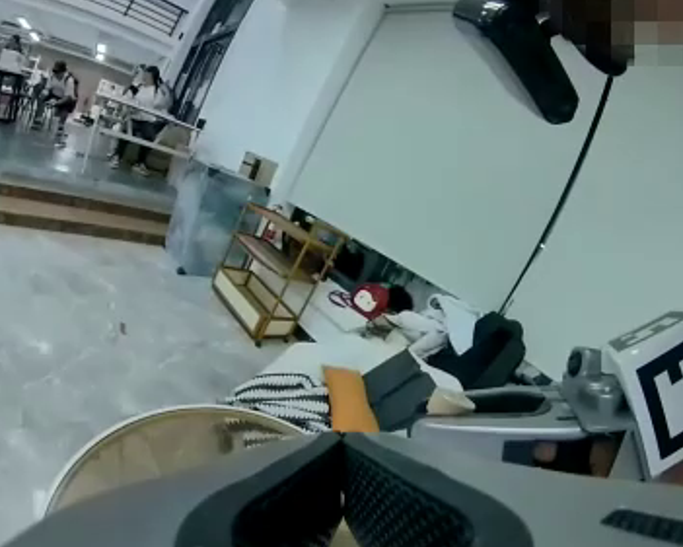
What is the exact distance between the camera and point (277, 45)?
97.54 inches

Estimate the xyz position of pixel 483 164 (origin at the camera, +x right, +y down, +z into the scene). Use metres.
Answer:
(0.768, -0.597, 1.475)

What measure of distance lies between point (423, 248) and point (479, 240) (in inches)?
12.57

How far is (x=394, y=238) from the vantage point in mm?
1774

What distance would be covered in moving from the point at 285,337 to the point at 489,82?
1971 mm

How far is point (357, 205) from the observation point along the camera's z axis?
76.58 inches

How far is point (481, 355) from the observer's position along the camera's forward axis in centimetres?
112.7

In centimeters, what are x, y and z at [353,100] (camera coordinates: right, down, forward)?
(9.1, -130.8, 205.9)

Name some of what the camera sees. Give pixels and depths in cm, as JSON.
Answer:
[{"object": "table", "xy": [131, 452], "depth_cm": 40.7}]

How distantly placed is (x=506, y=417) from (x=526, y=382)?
164.2cm

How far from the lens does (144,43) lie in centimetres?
435.4

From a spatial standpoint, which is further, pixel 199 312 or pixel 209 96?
pixel 209 96

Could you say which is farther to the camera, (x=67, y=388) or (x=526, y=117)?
(x=526, y=117)

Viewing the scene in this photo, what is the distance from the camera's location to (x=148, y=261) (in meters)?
1.900

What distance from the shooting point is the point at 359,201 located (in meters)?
1.937

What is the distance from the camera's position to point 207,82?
4.190 metres

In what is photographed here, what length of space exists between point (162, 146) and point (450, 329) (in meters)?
3.136

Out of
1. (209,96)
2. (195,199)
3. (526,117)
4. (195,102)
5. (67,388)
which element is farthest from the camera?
(195,102)
